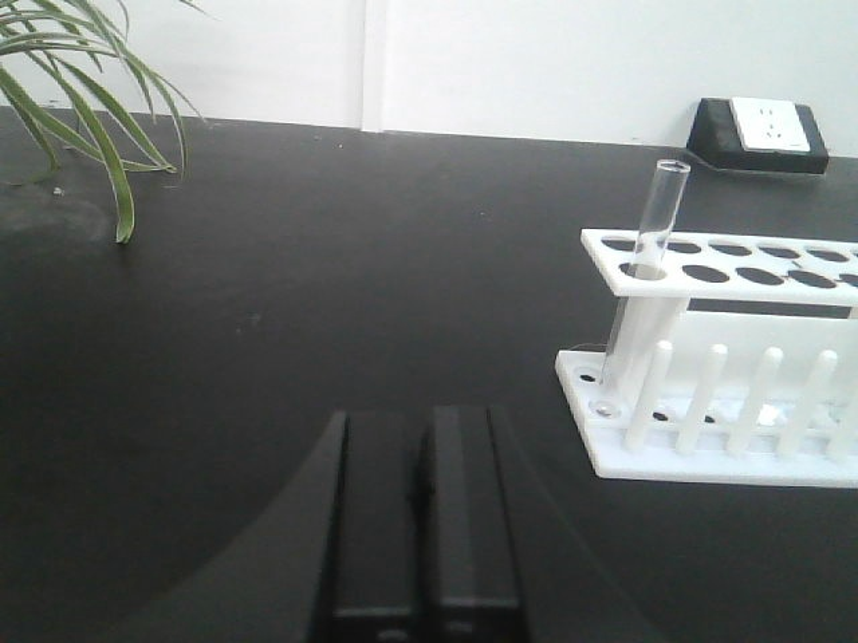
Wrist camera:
From this vantage point, how far off is the wall socket seen at [767, 123]? Roughly is fine.

85cm

Width across the wall socket seen at [767, 123], please. Roughly is fine.

9cm

